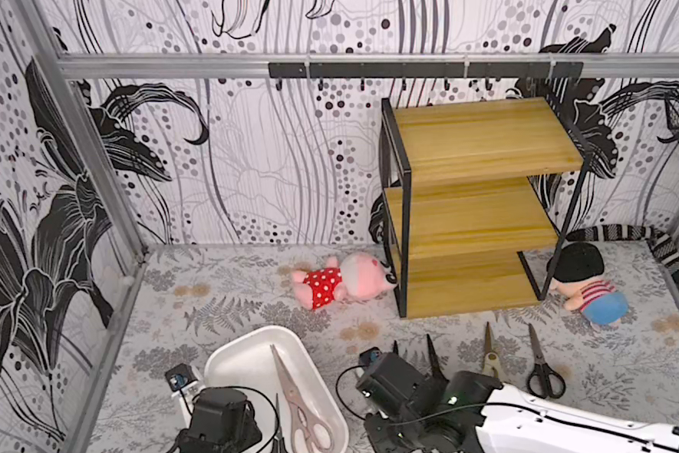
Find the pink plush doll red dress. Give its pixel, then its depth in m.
(358, 276), 1.096 m
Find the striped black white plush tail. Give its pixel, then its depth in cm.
(666, 247), 122.8 cm
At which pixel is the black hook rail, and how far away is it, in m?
(275, 71), 0.920 m
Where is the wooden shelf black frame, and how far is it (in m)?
(479, 198), 1.093 m
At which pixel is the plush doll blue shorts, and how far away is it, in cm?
(578, 269), 108.8 cm
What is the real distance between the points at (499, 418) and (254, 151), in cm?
76.1
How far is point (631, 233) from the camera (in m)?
1.226
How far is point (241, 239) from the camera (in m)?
1.262
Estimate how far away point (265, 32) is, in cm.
91.2
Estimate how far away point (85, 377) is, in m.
1.076
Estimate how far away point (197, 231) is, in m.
1.245
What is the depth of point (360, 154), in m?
1.105
